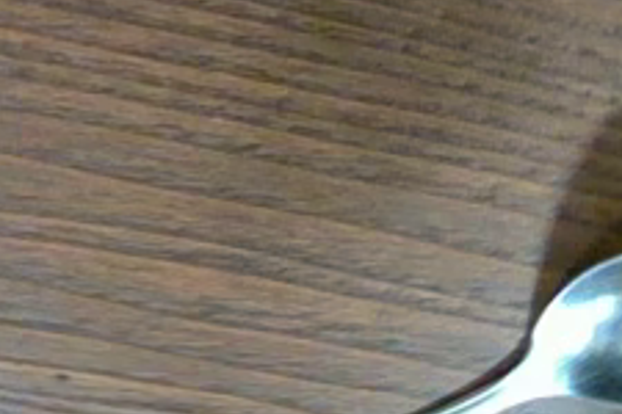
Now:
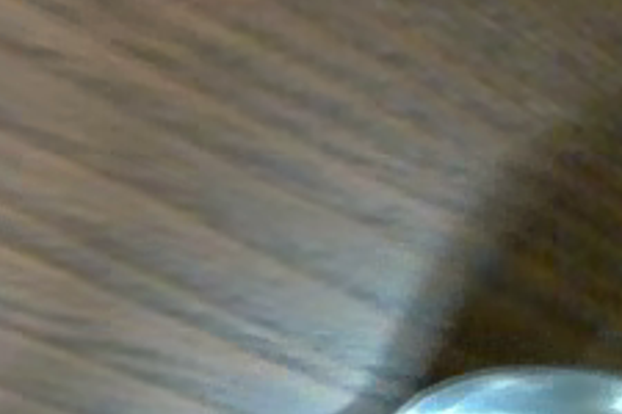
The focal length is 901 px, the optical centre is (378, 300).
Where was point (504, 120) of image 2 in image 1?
[555, 105]
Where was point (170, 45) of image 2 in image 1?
[324, 120]
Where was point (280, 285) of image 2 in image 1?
[434, 259]
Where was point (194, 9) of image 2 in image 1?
[334, 93]
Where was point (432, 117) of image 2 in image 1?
[504, 117]
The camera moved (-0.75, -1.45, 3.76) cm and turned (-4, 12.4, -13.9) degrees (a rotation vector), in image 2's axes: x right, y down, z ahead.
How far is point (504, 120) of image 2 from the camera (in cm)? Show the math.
Same point in image 1: (555, 105)
Lens distortion: small
With the camera's turn undone = (555, 105) rotated by (4, -12.4, 13.9) degrees = (410, 69)
Shift in x = 410 - 504 = -94 px
Pixels from centre = 410 - 378 = 32 px
Depth = (focal length × move right - pixels from centre × move ahead) / shift = (901 × (-0.75) - 32 × 3.76) / (-94) = (-675.75 - 120.32) / (-94) = -796.07 / (-94) = 8.5 cm
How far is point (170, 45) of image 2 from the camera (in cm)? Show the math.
Same point in image 1: (324, 120)
Lens distortion: small
With the camera's turn undone = (324, 120) rotated by (4, -12.4, 13.9) degrees = (178, 15)
Shift in y = 15 - 45 = -30 px
Pixels from centre = 15 - 300 = -285 px
Depth = (focal length × move down - pixels from centre × move ahead) / shift = (901 × (-1.45) - (-285) × 3.76) / (-30) = (-1306.45 - (-1071.6)) / (-30) = -234.85 / (-30) = 7.8 cm
